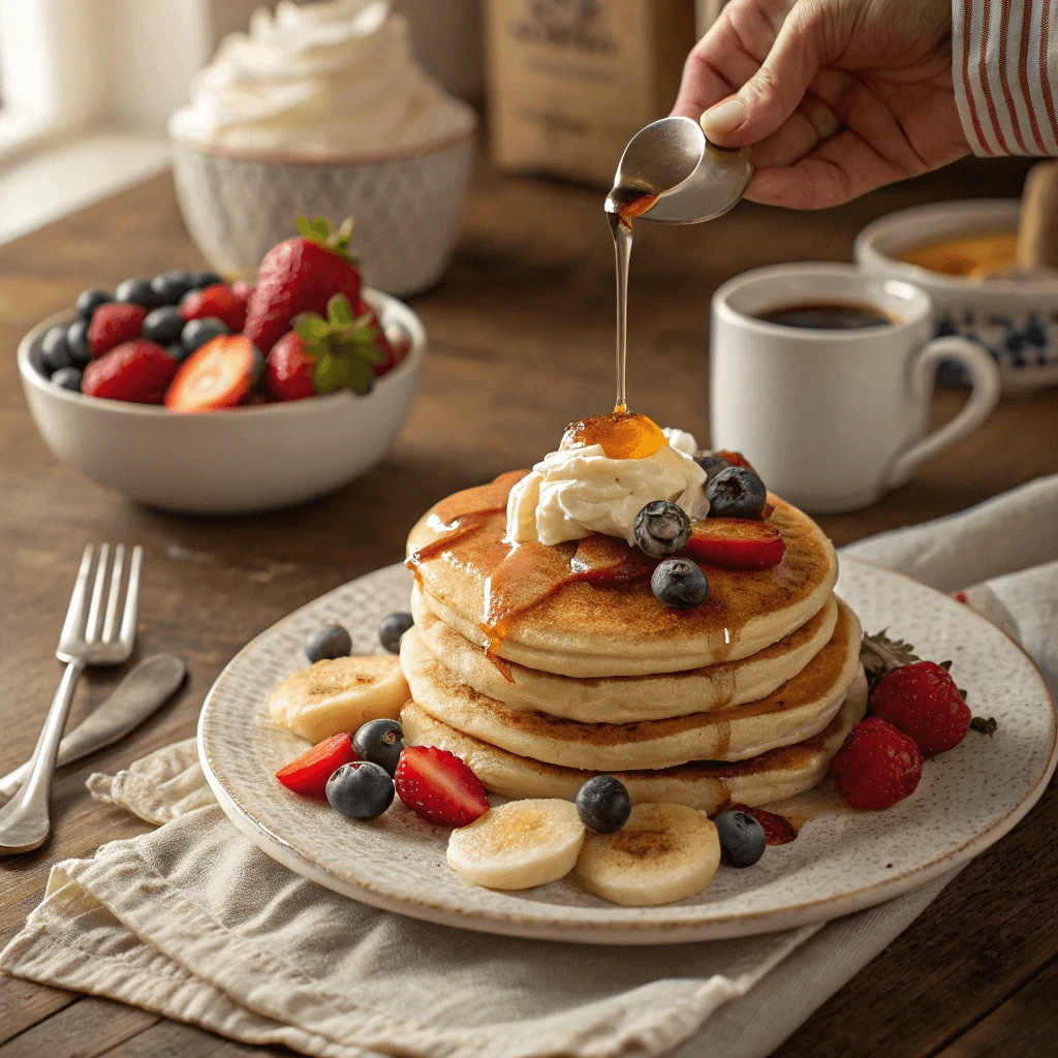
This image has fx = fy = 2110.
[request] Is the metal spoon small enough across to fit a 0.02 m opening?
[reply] No.
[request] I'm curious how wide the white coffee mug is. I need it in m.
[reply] 0.101 m.
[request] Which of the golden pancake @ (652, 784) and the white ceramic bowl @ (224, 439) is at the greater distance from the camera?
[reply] The white ceramic bowl.
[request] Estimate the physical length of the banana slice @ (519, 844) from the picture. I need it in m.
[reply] 0.036 m.
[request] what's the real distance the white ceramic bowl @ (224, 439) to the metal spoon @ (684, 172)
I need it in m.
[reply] 0.194 m.
